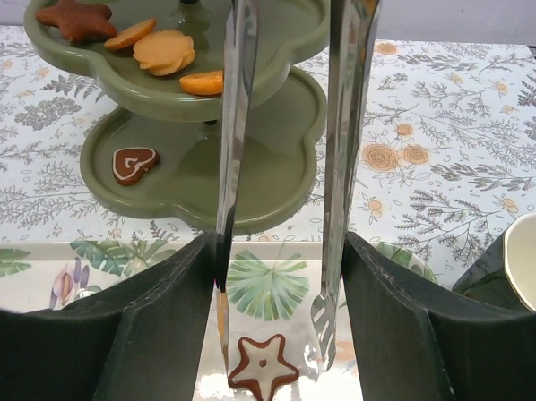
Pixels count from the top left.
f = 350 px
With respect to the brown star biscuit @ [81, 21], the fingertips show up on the right side of the frame.
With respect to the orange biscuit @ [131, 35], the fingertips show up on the right side of the frame.
